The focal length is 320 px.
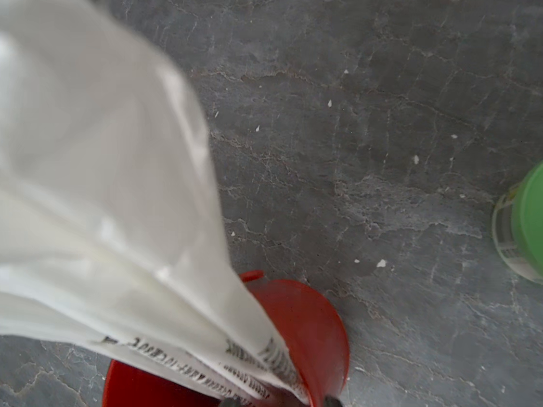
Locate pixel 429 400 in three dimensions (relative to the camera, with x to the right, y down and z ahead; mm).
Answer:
(98, 115, 189)

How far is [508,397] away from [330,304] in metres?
0.114

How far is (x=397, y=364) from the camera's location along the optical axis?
198 millimetres

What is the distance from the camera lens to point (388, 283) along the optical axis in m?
0.207

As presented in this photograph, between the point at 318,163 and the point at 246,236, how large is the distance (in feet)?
0.243

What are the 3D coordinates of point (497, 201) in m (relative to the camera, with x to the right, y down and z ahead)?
(0.137, -0.001, 0.190)

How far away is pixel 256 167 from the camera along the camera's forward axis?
25.1 centimetres

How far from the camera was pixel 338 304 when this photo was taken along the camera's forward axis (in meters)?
0.216

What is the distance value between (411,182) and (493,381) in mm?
122

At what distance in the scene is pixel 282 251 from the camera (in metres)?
0.234

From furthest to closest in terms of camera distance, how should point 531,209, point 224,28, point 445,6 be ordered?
1. point 224,28
2. point 445,6
3. point 531,209

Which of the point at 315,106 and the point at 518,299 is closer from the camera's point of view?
the point at 518,299

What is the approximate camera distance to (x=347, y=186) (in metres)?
0.226

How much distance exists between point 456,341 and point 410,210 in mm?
80

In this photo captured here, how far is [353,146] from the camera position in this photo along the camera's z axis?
0.228 m

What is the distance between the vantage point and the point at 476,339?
18.6 centimetres

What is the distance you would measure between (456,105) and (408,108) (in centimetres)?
2.9

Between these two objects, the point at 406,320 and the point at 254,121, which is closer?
the point at 406,320

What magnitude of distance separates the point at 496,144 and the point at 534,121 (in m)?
0.024

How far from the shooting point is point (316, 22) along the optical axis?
0.827ft

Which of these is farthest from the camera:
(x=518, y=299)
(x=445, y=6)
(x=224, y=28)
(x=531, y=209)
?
(x=224, y=28)

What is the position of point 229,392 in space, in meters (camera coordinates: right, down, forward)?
(-0.017, 0.074, 0.132)
